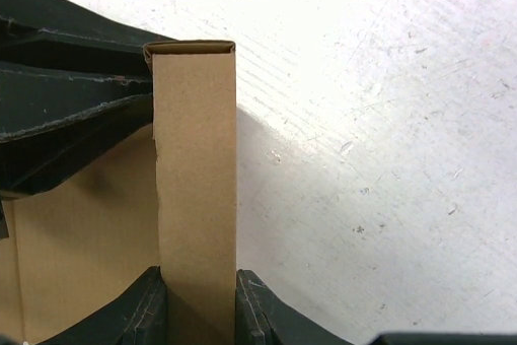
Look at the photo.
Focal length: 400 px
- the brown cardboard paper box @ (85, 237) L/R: Left.
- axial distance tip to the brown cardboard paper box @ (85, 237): 4.0 centimetres.
